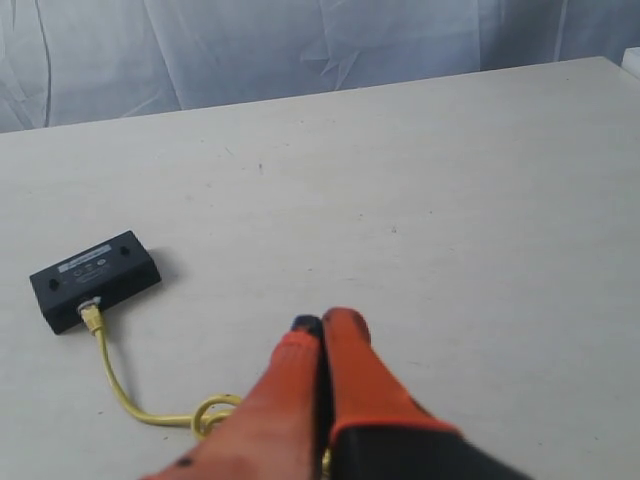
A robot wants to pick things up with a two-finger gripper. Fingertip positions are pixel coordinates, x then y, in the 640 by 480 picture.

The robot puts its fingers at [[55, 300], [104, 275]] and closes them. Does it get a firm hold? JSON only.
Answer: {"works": false, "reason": "too_narrow"}

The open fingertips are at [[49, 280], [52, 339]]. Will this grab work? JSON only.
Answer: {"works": true}

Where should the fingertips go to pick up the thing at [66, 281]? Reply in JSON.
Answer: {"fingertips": [[70, 337], [124, 309]]}

